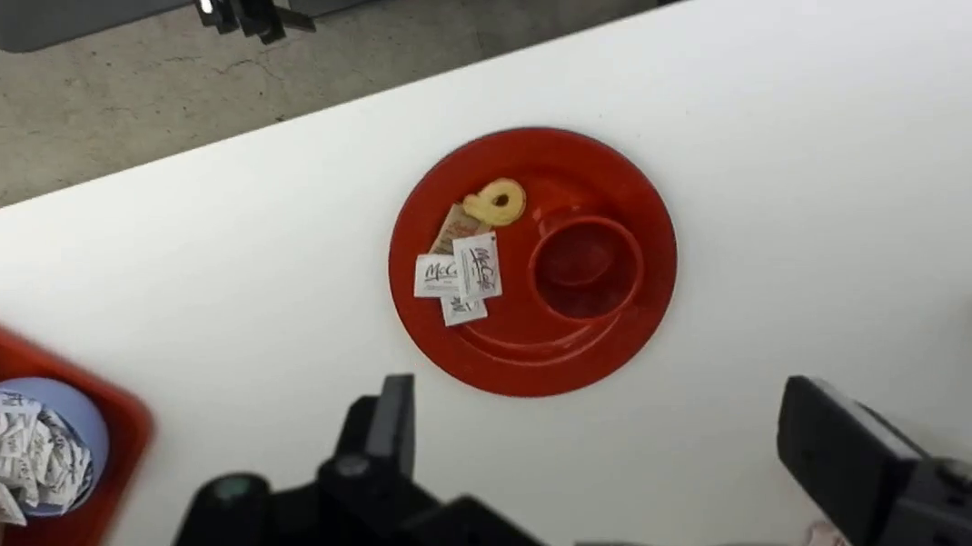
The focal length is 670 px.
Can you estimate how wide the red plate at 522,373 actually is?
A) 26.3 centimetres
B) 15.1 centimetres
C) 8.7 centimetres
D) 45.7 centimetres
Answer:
A
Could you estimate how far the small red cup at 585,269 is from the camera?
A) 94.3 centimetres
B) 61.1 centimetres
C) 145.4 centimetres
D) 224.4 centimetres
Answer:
B
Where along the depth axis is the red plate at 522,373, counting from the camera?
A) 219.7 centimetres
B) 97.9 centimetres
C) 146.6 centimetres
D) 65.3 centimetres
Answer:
D
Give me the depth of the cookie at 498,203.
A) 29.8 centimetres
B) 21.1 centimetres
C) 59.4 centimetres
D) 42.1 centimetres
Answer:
C
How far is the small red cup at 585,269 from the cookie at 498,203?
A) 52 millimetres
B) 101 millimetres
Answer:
B
